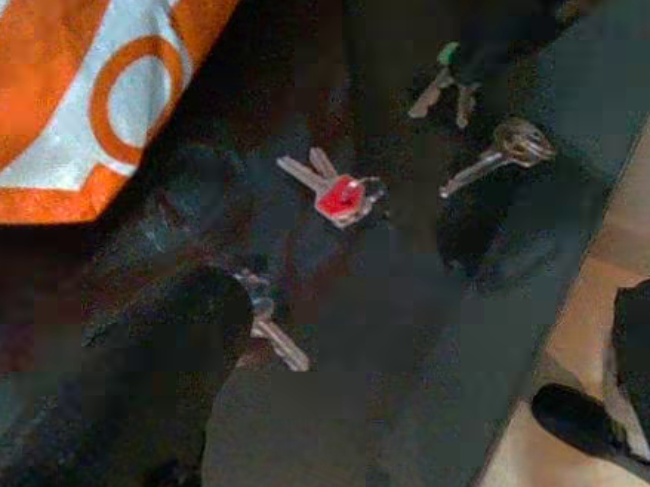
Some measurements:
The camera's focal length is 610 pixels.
| dist the small silver key at <270, 326> to the spot at pixel <175, 203> (m) | 0.09 |
| camera-nearest of the small silver key at <270, 326> and the spot at pixel <329, 105> | small silver key at <270, 326> |
| the spot at pixel <444, 92> depth estimate (m) | 0.29 |
| depth of the spot at pixel <175, 203> (m) | 0.30 |
| line length the spot at pixel <184, 5> to the spot at pixel <444, 92> (m) | 0.13 |
